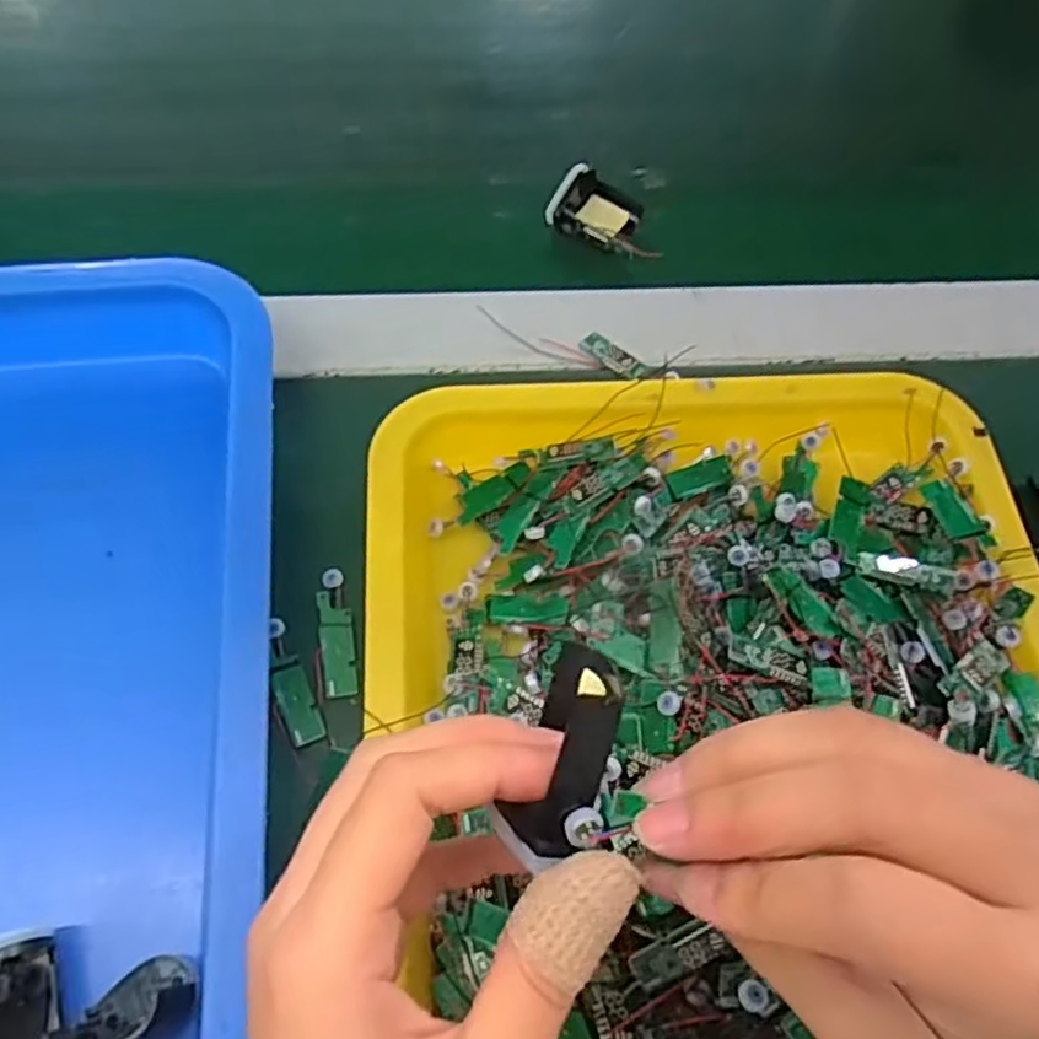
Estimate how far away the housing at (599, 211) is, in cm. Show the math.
Endpoints: (557, 185), (632, 236)
True span: about 4.9 cm
Span in the image = sqrt((632 - 557)^2 + (236 - 185)^2) = 91 px
Focal length: about 820 px
Distance = focal length * true span / span in the image = 820 * 4.9 / 91 = 44.2 cm
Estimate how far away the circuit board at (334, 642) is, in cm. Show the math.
Endpoints: (330, 567), (343, 699)
True span: about 5.3 cm
Span in the image = sqrt((343 - 330)^2 + (699 - 567)^2) = 133 px
Distance = focal length * true span / span in the image = 820 * 5.3 / 133 = 32.7 cm
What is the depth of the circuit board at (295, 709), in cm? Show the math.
Endpoints: (280, 662), (310, 745)
True span: about 3.4 cm
Span in the image = sqrt((310 - 280)^2 + (745 - 662)^2) = 88 px
Distance = focal length * true span / span in the image = 820 * 3.4 / 88 = 31.7 cm
